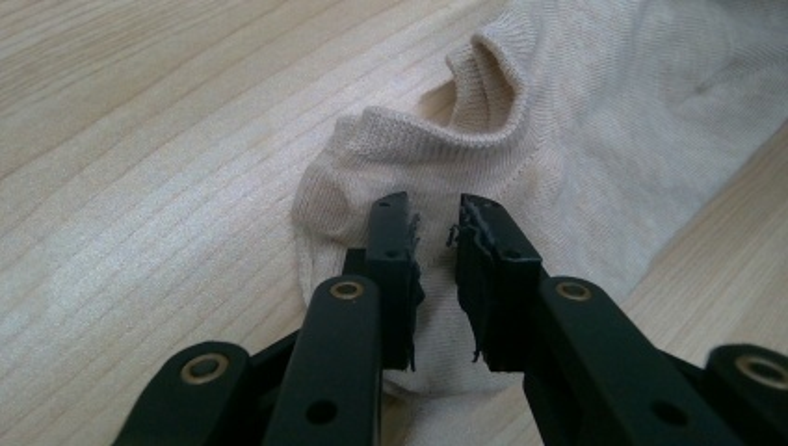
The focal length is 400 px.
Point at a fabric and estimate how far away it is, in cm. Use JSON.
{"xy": [621, 95], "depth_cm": 12.8}
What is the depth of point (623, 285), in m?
0.113
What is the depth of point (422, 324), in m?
0.094
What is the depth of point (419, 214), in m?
0.098
